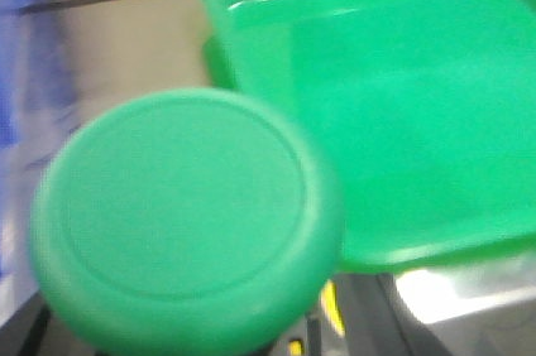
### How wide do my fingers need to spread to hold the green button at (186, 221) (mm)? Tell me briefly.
The green button at (186, 221) is roughly 36 millimetres across.

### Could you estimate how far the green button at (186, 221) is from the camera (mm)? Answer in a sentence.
Measured from the camera, the green button at (186, 221) is 70 millimetres away.

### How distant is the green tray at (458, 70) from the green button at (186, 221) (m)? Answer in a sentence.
The green button at (186, 221) and the green tray at (458, 70) sit about 0.379 metres from each other.

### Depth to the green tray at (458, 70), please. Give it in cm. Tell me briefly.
The green tray at (458, 70) sits 40.7 centimetres from the camera.

